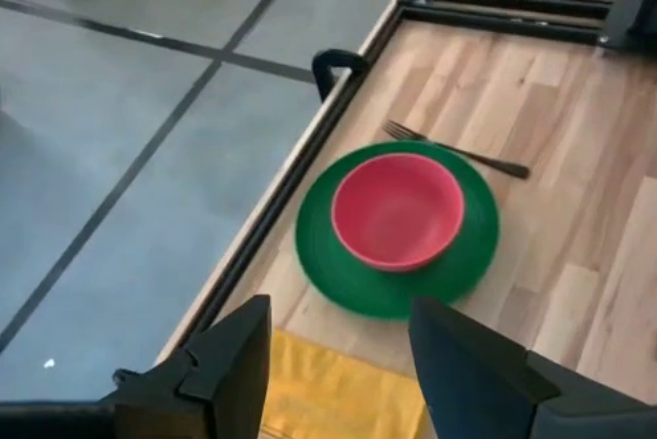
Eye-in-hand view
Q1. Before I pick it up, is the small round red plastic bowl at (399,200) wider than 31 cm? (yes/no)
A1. No.

